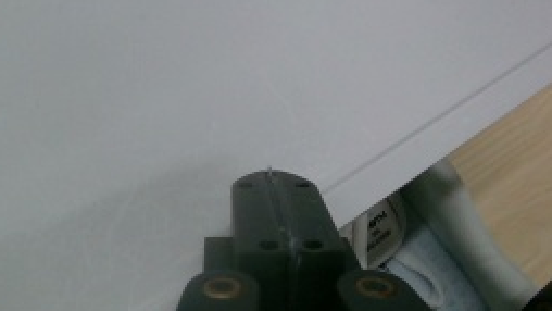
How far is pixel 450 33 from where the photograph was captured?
15.7 centimetres

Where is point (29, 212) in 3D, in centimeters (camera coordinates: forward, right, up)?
(10.7, -5.9, -1.3)

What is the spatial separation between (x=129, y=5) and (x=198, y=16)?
0.02 meters

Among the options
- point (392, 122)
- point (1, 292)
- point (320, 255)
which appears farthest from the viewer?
point (392, 122)

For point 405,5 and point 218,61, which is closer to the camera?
point 218,61

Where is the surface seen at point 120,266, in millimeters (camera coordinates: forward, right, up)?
(107, -37, -26)

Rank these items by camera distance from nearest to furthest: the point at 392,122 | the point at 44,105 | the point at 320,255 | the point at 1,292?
the point at 320,255 → the point at 1,292 → the point at 44,105 → the point at 392,122

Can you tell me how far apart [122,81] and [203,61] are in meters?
0.02

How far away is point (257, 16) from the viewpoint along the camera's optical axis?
0.476 ft

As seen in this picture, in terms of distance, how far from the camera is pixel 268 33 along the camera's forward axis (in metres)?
0.14

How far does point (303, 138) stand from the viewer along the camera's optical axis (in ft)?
0.43

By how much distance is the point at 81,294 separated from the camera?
0.10 m

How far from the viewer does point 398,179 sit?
131 millimetres

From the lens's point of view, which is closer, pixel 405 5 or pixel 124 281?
pixel 124 281

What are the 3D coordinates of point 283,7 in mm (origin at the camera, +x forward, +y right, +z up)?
(148, 2, 45)

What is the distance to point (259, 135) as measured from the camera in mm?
130

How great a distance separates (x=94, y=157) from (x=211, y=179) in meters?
0.03

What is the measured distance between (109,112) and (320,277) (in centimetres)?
7.6

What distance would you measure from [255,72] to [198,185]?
0.04 m

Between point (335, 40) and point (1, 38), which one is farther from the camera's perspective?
point (335, 40)

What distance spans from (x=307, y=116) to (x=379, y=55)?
32 mm

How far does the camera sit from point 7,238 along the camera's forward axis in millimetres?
103

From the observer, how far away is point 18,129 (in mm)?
115
